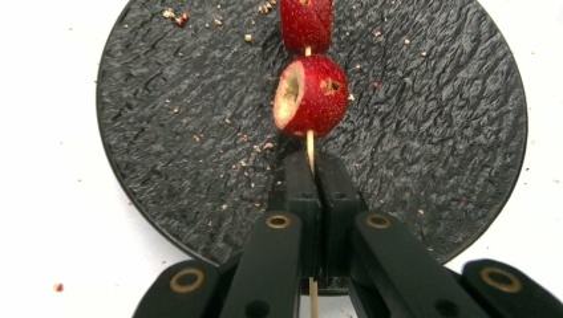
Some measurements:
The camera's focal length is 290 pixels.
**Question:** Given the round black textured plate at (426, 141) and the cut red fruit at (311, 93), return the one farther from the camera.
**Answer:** the round black textured plate

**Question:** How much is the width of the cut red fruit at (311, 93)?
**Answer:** 1 inch

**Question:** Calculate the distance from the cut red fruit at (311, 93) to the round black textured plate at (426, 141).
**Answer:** 3 inches

